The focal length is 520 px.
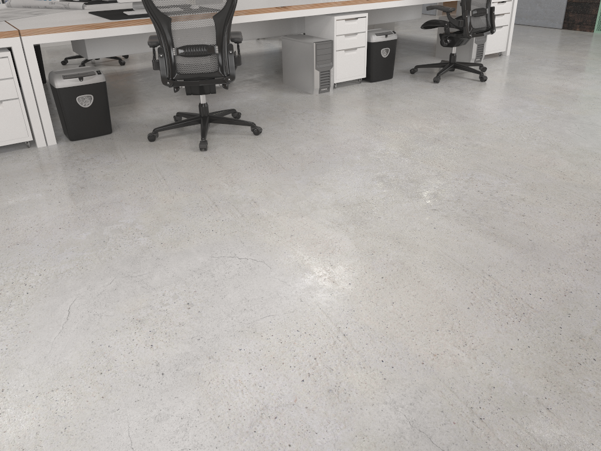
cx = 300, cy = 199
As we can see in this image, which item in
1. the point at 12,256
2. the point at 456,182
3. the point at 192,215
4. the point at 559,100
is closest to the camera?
the point at 12,256

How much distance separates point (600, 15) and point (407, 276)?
729 centimetres

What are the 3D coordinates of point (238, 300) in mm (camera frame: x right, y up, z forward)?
(-234, -382, 1964)

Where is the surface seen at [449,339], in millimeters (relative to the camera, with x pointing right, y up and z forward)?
(499, -471, 1743)

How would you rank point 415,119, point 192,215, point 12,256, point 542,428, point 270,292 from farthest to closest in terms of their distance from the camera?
point 415,119 → point 192,215 → point 12,256 → point 270,292 → point 542,428

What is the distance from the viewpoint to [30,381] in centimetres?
161

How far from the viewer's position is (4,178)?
3.08m

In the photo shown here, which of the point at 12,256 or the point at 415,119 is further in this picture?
the point at 415,119

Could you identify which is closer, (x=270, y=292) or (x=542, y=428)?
(x=542, y=428)

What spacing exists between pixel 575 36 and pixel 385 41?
13.0 feet

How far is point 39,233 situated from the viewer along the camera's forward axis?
2470 mm

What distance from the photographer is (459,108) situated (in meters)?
4.19

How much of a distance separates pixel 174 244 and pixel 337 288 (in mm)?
800

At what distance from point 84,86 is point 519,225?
2886 mm

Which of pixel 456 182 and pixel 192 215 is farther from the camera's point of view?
pixel 456 182

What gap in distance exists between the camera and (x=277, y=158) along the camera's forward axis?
3.29m

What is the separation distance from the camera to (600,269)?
210 centimetres

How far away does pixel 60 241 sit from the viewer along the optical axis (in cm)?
240

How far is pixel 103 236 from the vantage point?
7.96 feet

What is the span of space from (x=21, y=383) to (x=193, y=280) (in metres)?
0.69

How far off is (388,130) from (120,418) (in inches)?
109

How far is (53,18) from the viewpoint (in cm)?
381

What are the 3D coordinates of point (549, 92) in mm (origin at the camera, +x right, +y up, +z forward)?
(2202, 942, 4593)
